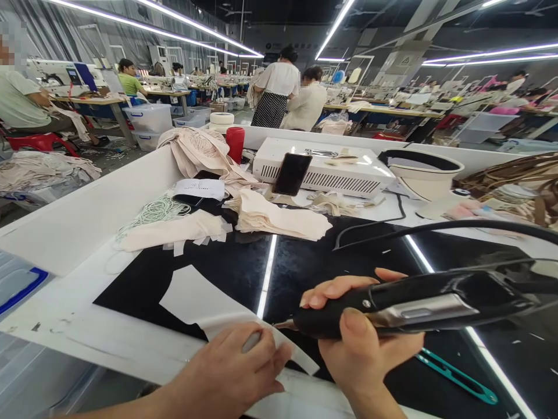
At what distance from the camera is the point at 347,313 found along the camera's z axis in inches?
5.89

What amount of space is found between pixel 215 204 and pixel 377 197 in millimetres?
519

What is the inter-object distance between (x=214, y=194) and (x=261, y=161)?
20.8 cm

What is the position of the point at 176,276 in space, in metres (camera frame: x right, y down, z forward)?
(-0.176, 0.157, 0.279)

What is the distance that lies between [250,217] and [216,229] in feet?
0.277

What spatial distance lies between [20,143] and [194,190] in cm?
206.0

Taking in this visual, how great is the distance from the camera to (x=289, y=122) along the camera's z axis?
234.8 cm

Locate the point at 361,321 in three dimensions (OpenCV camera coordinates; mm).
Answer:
(54, 104, 147)

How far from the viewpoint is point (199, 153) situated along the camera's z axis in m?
0.467

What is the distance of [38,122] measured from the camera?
1.062 m

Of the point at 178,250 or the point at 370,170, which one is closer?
the point at 178,250

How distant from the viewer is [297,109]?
7.514 ft

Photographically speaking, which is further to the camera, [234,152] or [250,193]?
[234,152]

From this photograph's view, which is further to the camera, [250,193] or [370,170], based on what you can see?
[370,170]

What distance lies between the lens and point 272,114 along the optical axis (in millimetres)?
2088

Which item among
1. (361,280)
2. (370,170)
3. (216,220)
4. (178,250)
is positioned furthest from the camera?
(370,170)

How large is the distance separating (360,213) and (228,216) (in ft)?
1.212

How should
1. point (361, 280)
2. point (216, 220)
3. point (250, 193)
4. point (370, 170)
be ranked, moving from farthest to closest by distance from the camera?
point (370, 170), point (250, 193), point (216, 220), point (361, 280)

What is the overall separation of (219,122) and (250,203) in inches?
19.27

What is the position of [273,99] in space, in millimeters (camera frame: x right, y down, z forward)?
(-79, -1542, 1957)

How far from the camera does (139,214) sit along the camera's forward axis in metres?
0.368

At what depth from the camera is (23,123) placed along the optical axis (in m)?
0.995

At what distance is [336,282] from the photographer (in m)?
0.191
